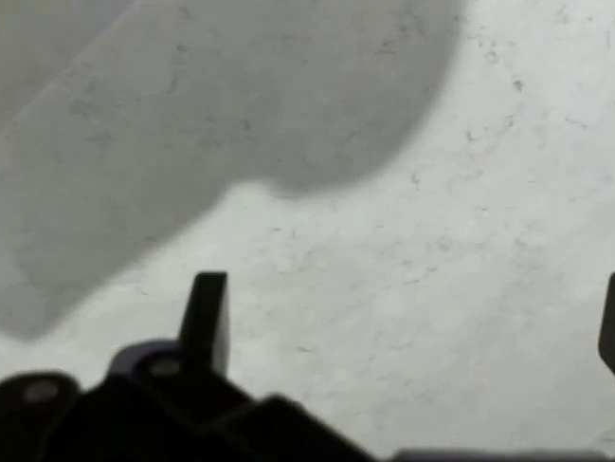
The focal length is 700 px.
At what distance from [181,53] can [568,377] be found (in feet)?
1.518

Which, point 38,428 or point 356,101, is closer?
point 38,428

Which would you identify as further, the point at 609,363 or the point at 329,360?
the point at 329,360

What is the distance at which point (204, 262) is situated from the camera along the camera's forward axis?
0.383 m

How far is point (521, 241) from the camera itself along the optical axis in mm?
475

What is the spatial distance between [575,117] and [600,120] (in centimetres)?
2.0

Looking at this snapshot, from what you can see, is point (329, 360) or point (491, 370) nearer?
point (329, 360)

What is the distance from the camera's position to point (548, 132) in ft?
1.380

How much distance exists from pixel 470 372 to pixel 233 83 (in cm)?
33.1

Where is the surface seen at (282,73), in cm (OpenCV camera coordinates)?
(-1.2, -7.5, 33.1)

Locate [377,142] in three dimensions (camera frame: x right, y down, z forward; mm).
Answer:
(38, -48, 377)

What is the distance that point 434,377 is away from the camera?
21.11 inches

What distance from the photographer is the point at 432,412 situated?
565mm

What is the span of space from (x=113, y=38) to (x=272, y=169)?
0.108 metres

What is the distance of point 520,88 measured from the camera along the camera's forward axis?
1.285 ft

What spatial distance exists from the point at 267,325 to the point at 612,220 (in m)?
0.257

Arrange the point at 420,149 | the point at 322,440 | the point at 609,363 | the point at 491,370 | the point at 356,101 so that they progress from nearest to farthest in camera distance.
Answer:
the point at 322,440, the point at 609,363, the point at 356,101, the point at 420,149, the point at 491,370

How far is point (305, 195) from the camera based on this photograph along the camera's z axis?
38.2 centimetres

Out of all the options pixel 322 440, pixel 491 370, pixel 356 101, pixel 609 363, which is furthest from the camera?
pixel 491 370

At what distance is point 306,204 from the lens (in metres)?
0.385

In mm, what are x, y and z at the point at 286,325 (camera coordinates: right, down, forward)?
(-13, 60, 440)

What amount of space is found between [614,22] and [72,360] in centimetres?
35.6

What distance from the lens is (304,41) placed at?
1.067 feet
